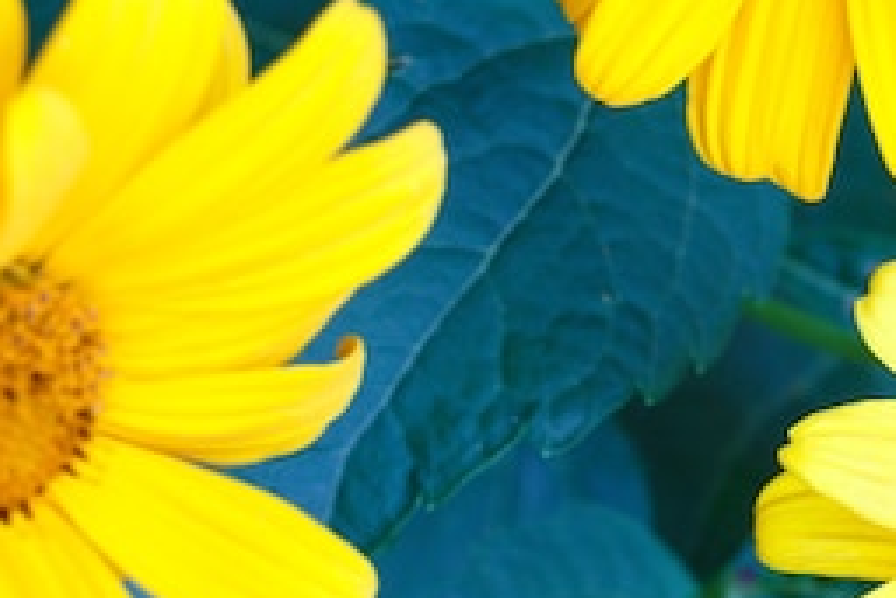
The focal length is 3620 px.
How far does the camera sit from the teal-toned leaf seen at [526, 260], in inches?
9.5

How wide does the teal-toned leaf seen at [526, 260] measure, in inches?
1.4

